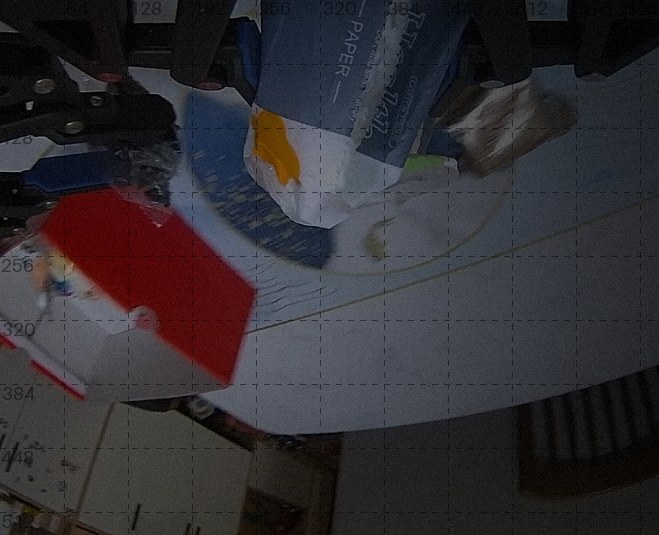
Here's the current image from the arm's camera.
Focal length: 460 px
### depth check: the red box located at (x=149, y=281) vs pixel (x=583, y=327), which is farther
pixel (x=583, y=327)

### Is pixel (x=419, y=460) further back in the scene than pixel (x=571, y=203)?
yes

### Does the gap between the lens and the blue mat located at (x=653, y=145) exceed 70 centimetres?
no

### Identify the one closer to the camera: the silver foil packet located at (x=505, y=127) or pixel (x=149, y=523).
the silver foil packet located at (x=505, y=127)

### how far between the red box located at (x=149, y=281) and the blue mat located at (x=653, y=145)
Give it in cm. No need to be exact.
40 centimetres

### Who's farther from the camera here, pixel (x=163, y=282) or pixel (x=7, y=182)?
pixel (x=163, y=282)

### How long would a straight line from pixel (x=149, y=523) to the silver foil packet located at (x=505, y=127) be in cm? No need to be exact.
238 centimetres

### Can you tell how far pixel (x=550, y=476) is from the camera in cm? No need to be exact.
95 centimetres

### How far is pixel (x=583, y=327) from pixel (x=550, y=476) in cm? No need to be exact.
73 centimetres

